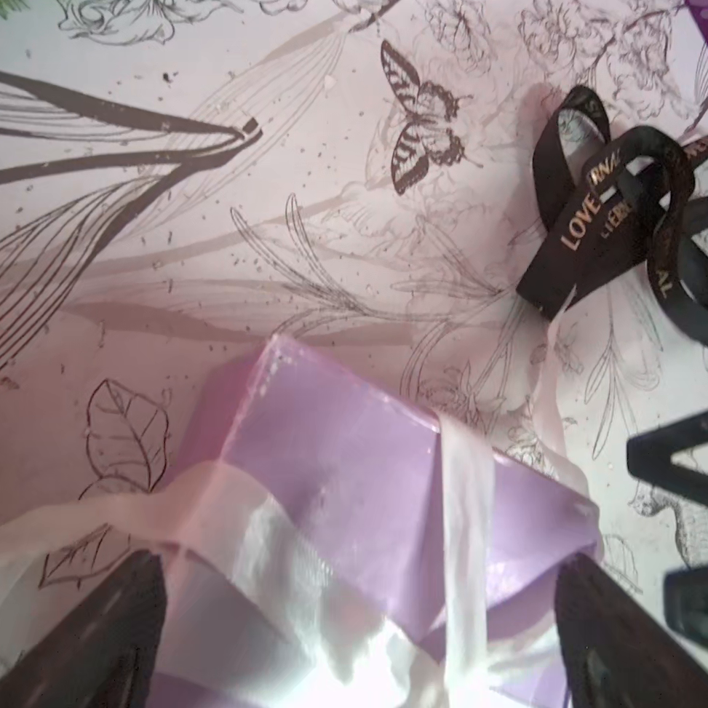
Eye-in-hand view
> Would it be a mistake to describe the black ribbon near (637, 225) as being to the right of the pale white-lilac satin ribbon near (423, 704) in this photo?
no
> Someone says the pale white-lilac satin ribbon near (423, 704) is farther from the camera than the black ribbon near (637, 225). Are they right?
no
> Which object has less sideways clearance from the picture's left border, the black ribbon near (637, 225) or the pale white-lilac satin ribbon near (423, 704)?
the pale white-lilac satin ribbon
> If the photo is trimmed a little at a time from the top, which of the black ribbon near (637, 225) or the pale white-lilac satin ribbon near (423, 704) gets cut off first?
the black ribbon
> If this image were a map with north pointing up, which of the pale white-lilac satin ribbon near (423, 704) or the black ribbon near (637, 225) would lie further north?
the black ribbon
